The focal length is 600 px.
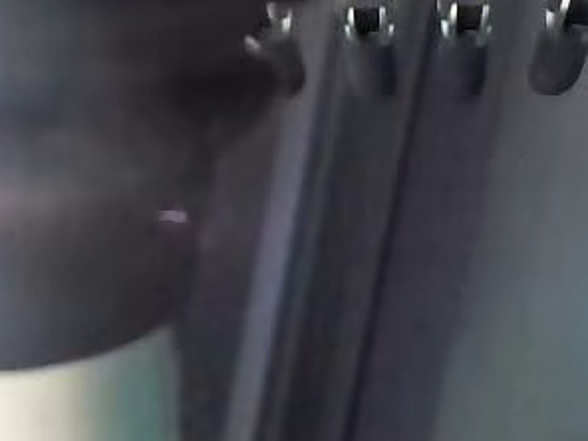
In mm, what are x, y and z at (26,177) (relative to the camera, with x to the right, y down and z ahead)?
(-21, -4, 53)

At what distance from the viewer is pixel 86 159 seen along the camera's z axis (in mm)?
55

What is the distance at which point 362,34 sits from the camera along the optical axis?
0.487ft

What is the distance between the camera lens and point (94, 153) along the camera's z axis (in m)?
0.055

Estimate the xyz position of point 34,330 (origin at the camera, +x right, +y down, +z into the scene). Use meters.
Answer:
(-0.025, 0.011, 0.063)

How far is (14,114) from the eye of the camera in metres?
0.051

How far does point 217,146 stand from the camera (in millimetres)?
65

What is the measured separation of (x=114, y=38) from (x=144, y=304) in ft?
0.083

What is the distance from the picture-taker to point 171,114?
2.30 inches

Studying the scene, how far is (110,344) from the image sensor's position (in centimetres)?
6.4

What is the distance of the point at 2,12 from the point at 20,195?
0.049 feet

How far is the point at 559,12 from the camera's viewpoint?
132 millimetres

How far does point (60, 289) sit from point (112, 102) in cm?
1.8

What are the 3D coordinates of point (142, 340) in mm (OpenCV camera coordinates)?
(-16, 13, 68)

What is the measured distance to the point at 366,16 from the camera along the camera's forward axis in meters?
0.142
